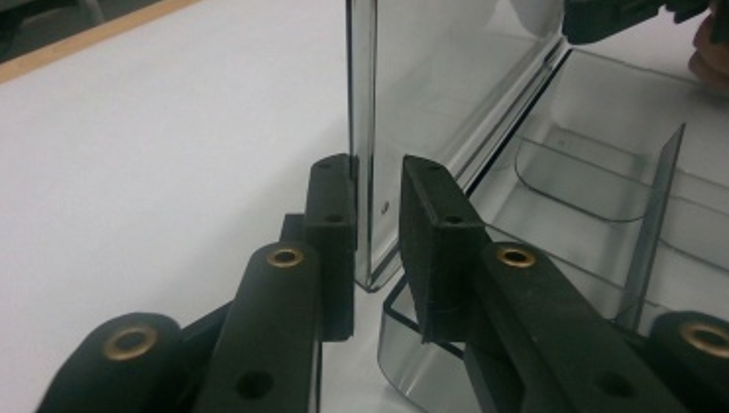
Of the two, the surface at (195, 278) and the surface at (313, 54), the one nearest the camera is the surface at (195, 278).
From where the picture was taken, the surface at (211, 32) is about 314 millimeters away.
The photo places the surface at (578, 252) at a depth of 181 millimeters.
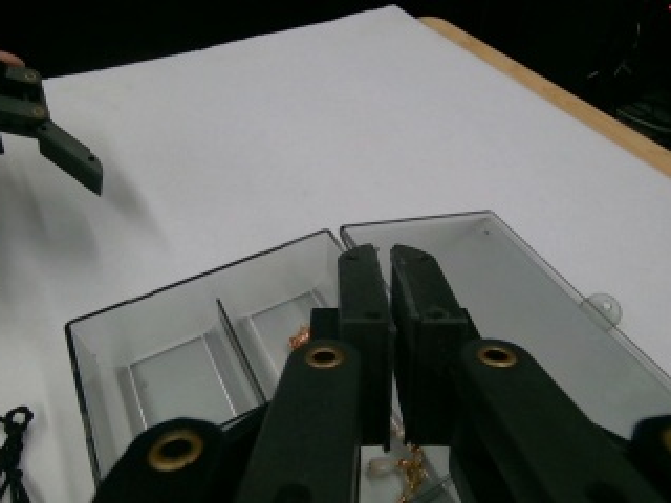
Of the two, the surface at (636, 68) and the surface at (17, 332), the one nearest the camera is the surface at (17, 332).
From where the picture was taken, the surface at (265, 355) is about 227 millimeters away.
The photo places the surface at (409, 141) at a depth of 356 millimeters.
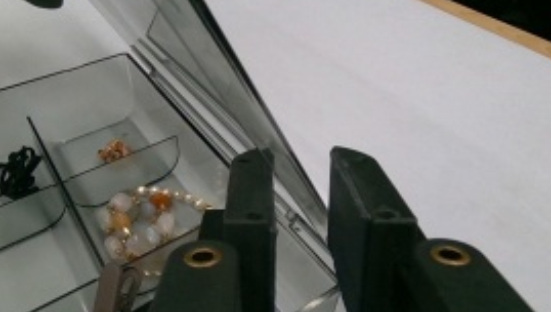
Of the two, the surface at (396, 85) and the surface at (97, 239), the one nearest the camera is the surface at (97, 239).
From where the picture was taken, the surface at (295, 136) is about 269 millimeters away.
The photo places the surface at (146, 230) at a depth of 200 millimeters.
